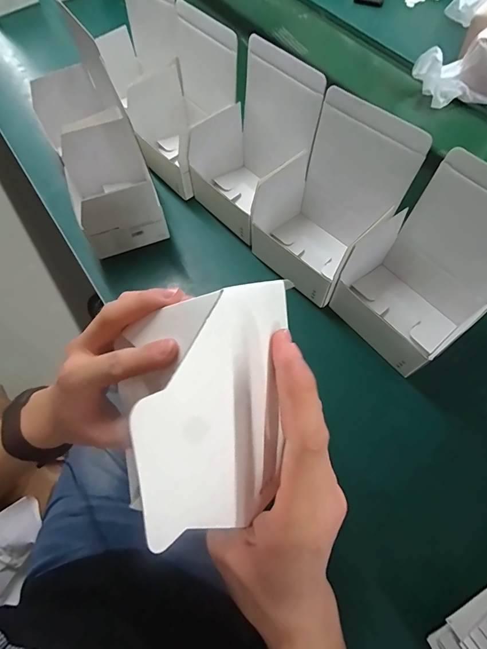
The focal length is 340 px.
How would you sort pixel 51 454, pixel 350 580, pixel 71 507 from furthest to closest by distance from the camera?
pixel 71 507, pixel 350 580, pixel 51 454

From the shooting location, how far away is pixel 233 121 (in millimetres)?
538

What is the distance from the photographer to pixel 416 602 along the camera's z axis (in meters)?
0.378

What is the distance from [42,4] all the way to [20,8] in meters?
0.057

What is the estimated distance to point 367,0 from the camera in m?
0.916

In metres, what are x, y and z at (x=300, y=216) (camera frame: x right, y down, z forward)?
(0.096, -0.182, 0.572)

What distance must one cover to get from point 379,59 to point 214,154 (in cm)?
53.0

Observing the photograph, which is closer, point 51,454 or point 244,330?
point 244,330

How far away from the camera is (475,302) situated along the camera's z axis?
0.400m

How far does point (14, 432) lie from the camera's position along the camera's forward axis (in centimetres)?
29.7

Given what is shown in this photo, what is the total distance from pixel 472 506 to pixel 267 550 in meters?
0.365

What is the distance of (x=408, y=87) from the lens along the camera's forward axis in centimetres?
75.4

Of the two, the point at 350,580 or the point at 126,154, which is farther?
the point at 126,154

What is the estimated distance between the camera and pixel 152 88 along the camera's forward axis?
58.2 cm

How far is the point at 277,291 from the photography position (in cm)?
23.3

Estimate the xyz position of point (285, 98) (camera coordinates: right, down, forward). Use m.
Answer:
(0.058, -0.310, 0.468)

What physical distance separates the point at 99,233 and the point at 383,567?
585 millimetres

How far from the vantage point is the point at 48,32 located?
37.77 inches

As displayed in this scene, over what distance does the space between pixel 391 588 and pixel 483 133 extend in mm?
858

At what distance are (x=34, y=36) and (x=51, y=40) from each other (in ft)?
0.146

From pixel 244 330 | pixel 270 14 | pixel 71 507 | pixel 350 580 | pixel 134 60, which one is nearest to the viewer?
pixel 244 330

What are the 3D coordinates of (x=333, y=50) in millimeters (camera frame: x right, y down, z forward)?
(221, -677, 841)

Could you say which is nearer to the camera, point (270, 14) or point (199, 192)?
point (199, 192)
